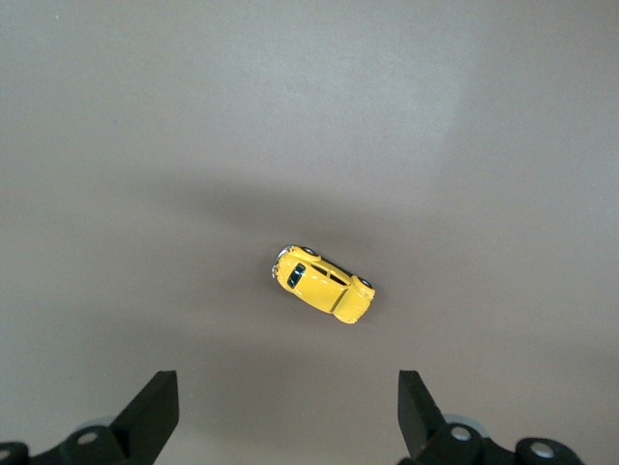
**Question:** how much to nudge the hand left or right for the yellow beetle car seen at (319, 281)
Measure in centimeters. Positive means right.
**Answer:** 1.7

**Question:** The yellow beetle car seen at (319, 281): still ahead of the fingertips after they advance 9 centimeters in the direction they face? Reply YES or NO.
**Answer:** YES

